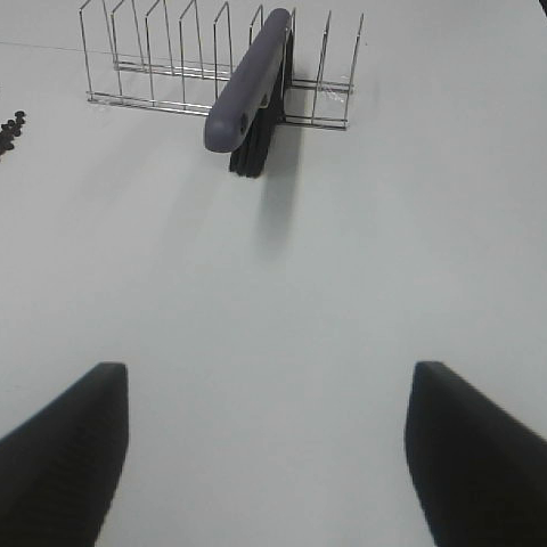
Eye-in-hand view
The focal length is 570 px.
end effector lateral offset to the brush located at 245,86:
1 cm left
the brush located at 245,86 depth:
46 cm
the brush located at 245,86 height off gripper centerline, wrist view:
3 cm up
